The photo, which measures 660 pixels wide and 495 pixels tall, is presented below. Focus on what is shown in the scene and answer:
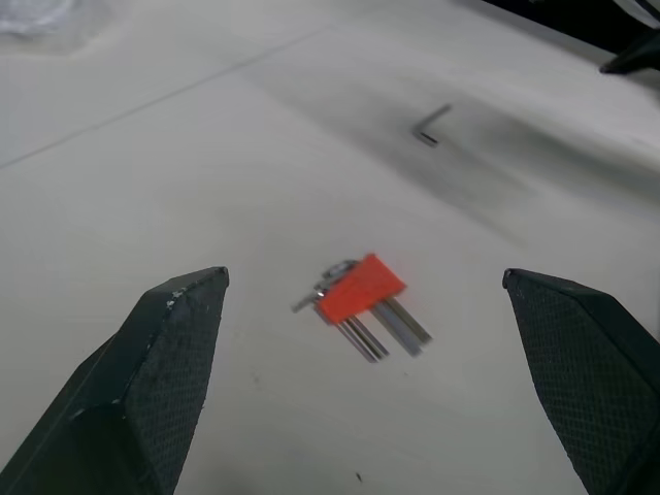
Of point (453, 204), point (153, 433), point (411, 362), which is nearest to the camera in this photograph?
point (153, 433)

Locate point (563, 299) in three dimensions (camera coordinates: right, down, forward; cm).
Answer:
(4.6, 1.0, 8.0)

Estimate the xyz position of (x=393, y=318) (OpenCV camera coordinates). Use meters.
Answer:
(0.035, 0.039, 0.231)

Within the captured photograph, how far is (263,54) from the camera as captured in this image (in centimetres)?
40.4

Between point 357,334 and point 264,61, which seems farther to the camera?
point 264,61

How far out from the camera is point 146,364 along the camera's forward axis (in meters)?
0.061

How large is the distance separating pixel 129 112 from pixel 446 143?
257 mm

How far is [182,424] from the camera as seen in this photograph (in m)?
0.072

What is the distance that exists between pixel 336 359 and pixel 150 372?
0.156 metres

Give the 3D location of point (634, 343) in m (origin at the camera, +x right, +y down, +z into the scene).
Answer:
(0.048, 0.015, 0.064)

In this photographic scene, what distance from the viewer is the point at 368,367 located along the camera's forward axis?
0.690ft

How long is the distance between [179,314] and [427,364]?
169mm

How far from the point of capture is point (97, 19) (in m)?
0.384

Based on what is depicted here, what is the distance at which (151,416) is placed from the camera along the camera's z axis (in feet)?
0.202

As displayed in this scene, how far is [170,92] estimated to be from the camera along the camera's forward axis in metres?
0.337

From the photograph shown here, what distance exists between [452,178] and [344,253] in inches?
4.81

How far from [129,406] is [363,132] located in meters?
0.313

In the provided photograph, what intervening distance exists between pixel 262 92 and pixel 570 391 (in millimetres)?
343

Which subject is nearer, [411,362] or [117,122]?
[411,362]

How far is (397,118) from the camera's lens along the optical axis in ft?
1.193

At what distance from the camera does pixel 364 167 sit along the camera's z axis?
311mm

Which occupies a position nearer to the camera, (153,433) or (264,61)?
(153,433)

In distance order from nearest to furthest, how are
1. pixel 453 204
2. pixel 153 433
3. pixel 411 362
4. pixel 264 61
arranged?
1. pixel 153 433
2. pixel 411 362
3. pixel 453 204
4. pixel 264 61
